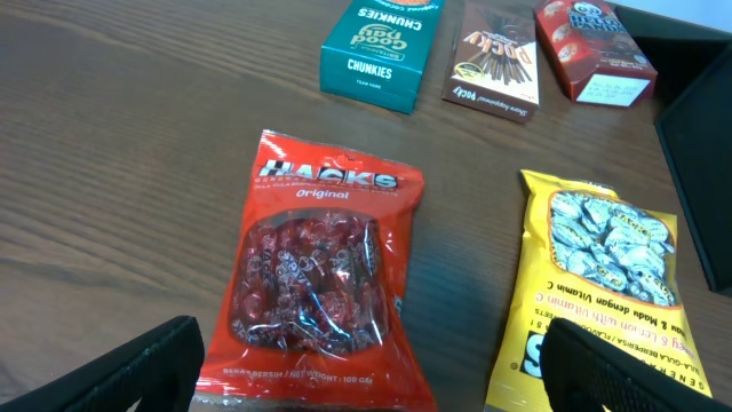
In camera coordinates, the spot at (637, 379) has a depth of 0.064 metres.
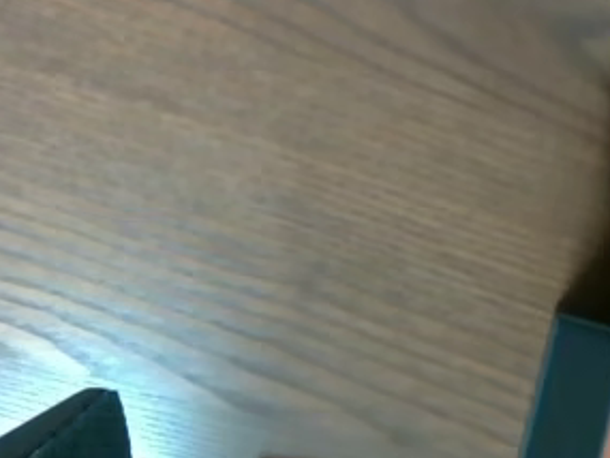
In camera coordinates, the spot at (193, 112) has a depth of 0.380 metres.
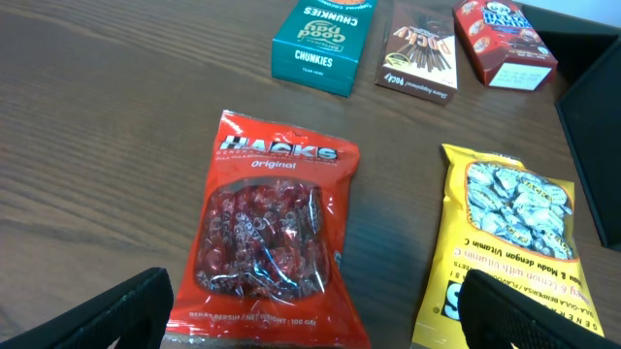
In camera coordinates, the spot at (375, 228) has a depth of 0.227 metres.
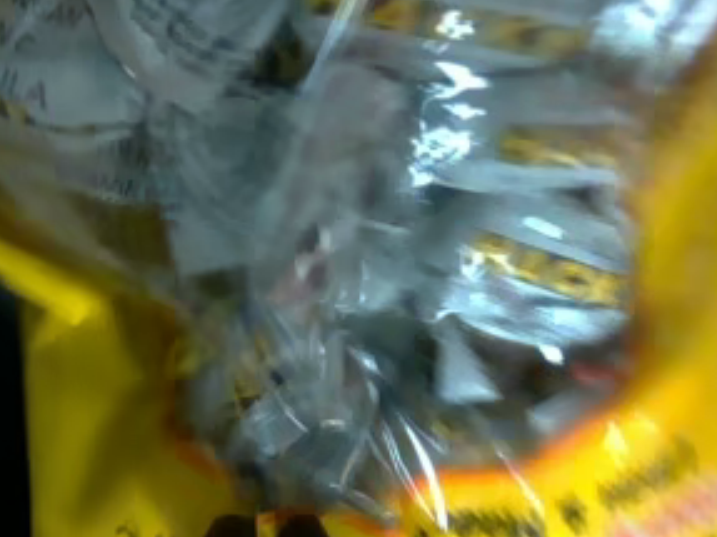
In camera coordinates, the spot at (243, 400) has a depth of 0.100 metres.
